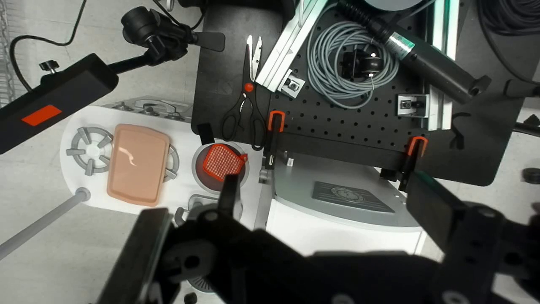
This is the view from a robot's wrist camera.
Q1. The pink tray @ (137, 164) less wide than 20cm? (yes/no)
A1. Yes.

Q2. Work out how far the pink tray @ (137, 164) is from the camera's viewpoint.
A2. Somewhere near 86.8cm.

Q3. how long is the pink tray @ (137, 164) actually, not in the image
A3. I'd say 22.8cm.

